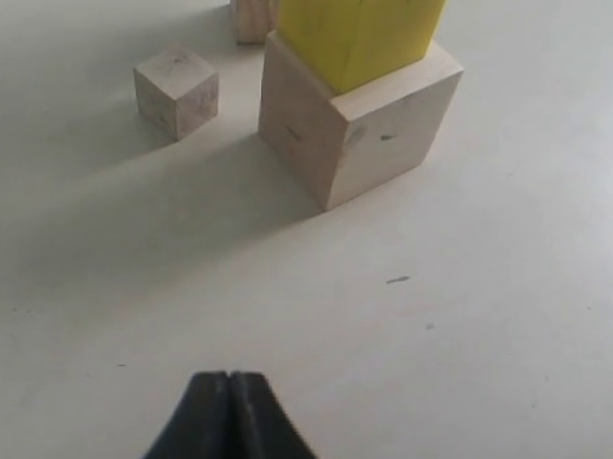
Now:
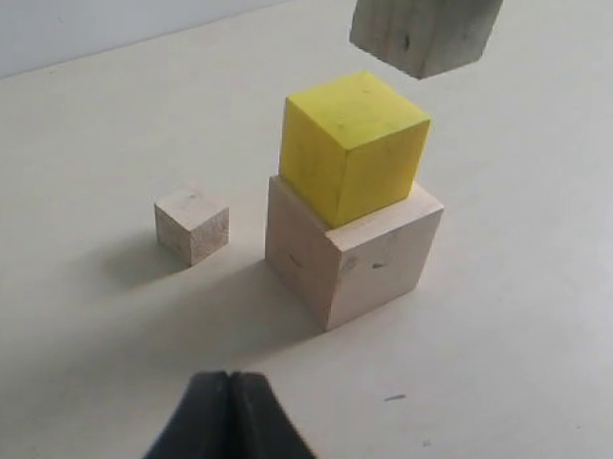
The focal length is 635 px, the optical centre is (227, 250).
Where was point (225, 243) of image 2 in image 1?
[215, 115]
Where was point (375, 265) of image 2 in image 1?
[384, 137]
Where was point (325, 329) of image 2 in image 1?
[324, 208]
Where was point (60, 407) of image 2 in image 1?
[40, 294]
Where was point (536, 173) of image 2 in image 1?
[557, 34]
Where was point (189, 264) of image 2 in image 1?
[175, 138]
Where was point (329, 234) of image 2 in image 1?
[334, 102]
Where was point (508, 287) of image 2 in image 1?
[522, 161]
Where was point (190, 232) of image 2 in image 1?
[176, 101]
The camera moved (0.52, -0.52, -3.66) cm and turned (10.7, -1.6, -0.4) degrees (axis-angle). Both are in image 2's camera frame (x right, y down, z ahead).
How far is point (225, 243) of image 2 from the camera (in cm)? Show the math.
In image 1: (215, 115)
Lens distortion: small
With the camera's turn undone = (215, 115) rotated by (-10.7, 1.6, 0.4) degrees = (233, 236)
Shift in x = 233 - 225 = 8 px, too small to triangulate
Depth by eye ~ 48.7 cm
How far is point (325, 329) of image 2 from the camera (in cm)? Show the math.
In image 1: (324, 208)
Lens distortion: small
With the camera's turn undone = (324, 208) rotated by (-10.7, 1.6, 0.4) degrees = (343, 328)
Shift in x = 343 - 325 = 18 px
Pixels from centre = 343 - 227 = 116 px
Depth = (focal length * move right - pixels from centre * move ahead) / shift = (635 * 0.52 - 116 * (-3.66)) / 18 = (330.2 - (-424.56)) / 18 = 754.76 / 18 = 41.9 cm
